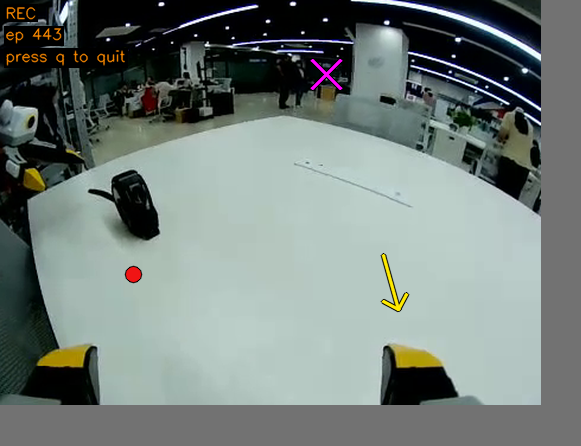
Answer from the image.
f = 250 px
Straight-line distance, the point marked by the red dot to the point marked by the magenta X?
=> about 691.3 centimeters
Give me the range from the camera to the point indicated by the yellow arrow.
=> about 24.6 centimeters
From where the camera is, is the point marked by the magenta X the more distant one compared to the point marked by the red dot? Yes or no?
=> yes
